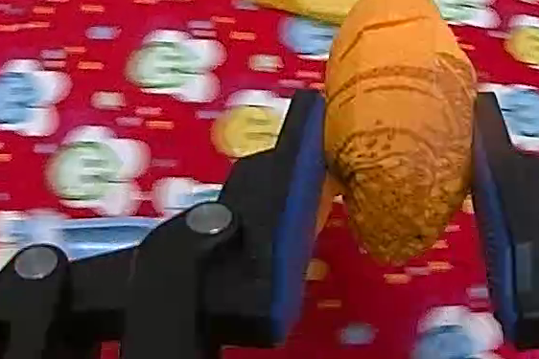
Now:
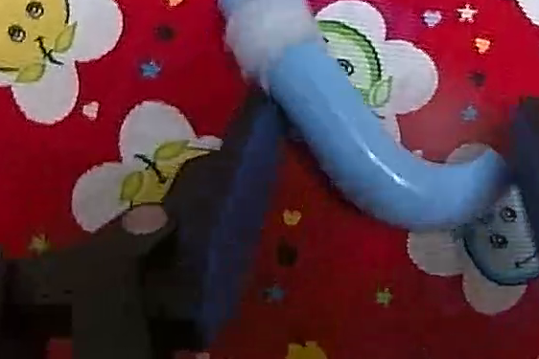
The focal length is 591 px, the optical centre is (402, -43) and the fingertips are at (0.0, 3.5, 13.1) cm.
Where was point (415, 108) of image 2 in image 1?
[133, 171]
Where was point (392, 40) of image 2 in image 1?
[115, 141]
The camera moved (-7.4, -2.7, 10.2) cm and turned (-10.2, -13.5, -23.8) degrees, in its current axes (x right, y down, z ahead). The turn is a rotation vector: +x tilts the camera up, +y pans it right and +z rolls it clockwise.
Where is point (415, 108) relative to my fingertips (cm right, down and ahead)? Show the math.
Same point in image 1: (133, 171)
Lens distortion: too large to triangulate
Depth by eye ≈ 12.9 cm
Right of the camera = (x - centre x) · depth / focal length = (415 - 402) · 12.9 / 591 = 0.3 cm
Down from the camera = (y - centre y) · depth / focal length = (108 - (-43)) · 12.9 / 591 = 3.3 cm
From the fingertips = (right, down, depth) - fingertips = (0.3, 3.3, 12.9) - (0.0, 3.5, 13.1) = (0.3, -0.2, -0.2) cm
Between the fingers? yes
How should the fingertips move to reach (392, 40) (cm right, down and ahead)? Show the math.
Same point in image 1: (115, 141)
Lens distortion: too large to triangulate
Depth by eye ≈ 13.6 cm
Right of the camera = (x - centre x) · depth / focal length = (392 - 402) · 13.6 / 591 = -0.2 cm
Down from the camera = (y - centre y) · depth / focal length = (40 - (-43)) · 13.6 / 591 = 1.9 cm
From the fingertips = (right, down, depth) - fingertips = (-0.2, 1.9, 13.6) - (0.0, 3.5, 13.1) = (-0.2, -1.6, 0.5) cm
Between the fingers? maybe
